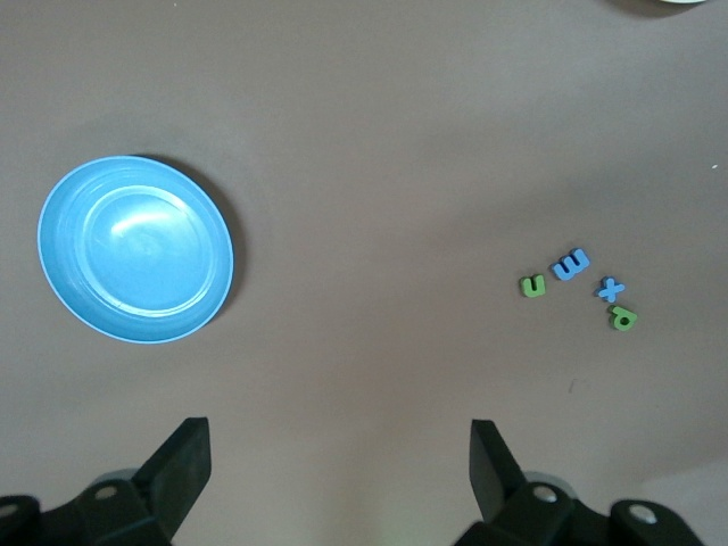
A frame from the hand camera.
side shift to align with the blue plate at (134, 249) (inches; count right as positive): -9.5
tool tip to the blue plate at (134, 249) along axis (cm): 31.5
